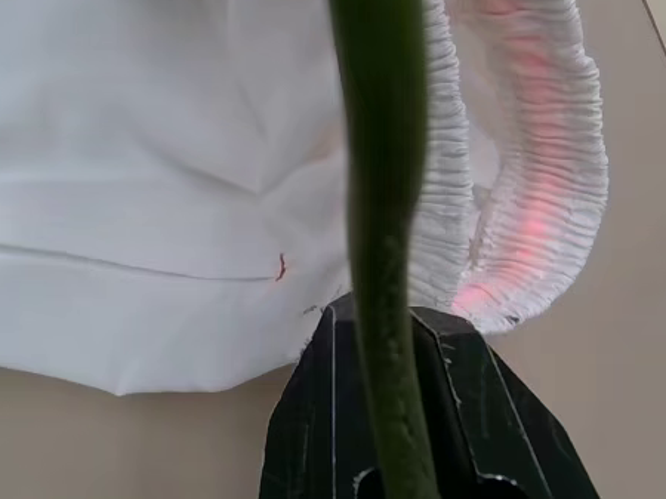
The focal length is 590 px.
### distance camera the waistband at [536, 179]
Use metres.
0.139

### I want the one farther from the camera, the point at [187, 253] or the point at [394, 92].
point at [187, 253]

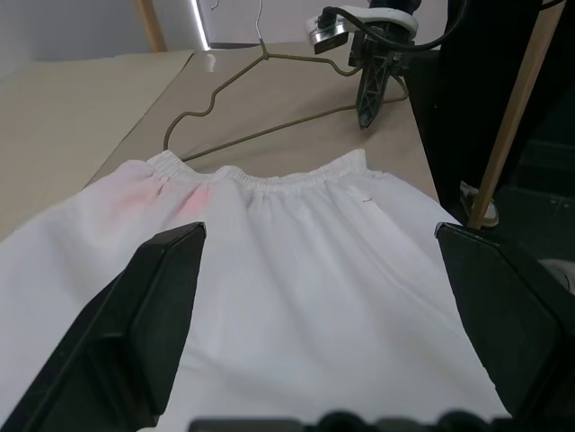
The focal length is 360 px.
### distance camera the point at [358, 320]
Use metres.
0.235

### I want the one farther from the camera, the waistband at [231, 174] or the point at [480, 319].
waistband at [231, 174]

